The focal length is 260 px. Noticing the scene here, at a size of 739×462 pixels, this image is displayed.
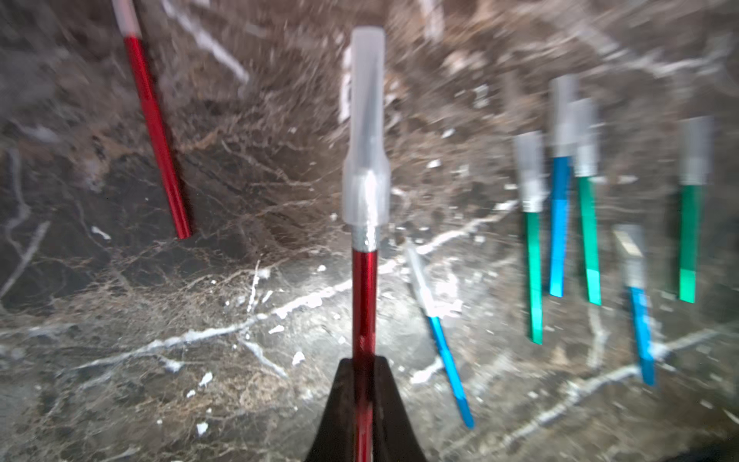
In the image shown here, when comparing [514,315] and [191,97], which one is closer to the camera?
[191,97]

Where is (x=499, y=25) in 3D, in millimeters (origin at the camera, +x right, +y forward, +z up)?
(86, 164, 118)

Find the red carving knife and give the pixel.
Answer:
(364,288)

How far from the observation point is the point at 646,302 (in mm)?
220

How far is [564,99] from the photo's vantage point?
0.560 ft

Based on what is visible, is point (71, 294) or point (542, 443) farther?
point (542, 443)

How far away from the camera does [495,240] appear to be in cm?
18.4

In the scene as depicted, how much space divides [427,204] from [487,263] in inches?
2.42

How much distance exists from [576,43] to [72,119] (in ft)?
0.988

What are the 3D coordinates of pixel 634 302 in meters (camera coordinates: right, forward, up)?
(0.220, 0.210, -0.059)

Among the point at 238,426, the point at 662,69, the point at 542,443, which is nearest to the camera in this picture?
the point at 238,426

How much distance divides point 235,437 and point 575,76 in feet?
1.051

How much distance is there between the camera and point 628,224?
203mm

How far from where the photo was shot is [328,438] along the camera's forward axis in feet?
0.200

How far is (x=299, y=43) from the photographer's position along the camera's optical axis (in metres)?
0.143

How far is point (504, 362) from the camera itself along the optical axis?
0.653 feet

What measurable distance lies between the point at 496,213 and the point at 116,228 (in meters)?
0.229

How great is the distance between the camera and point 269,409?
16.7 cm
